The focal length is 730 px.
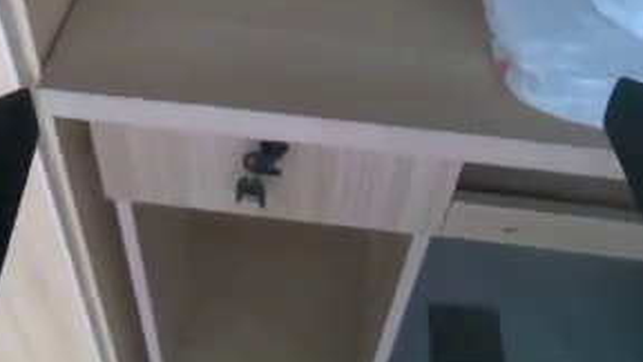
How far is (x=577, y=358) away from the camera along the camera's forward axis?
1165 millimetres

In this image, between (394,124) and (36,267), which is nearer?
(394,124)

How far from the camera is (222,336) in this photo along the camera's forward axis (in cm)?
100.6

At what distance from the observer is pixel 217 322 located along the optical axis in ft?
3.327

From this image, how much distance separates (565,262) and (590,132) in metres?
0.762

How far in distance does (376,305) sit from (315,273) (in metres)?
0.181

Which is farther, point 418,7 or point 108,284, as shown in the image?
point 108,284

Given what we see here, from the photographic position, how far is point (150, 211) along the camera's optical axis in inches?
28.92

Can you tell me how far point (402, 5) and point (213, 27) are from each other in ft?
0.517

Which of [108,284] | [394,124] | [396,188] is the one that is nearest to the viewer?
[394,124]

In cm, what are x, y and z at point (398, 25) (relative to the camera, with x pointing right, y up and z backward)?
(6.1, 12.3, -58.8)

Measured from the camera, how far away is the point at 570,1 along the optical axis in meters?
0.457

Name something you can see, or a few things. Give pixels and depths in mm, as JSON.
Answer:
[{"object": "bench", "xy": [295, 16], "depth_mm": 583}, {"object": "shallow drawer", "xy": [273, 173], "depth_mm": 563}]

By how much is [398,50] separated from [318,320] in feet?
1.813

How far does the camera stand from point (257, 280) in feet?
3.458

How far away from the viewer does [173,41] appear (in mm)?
552

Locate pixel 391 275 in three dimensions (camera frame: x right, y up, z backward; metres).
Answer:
(0.073, -0.101, -0.796)

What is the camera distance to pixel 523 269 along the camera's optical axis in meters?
1.239
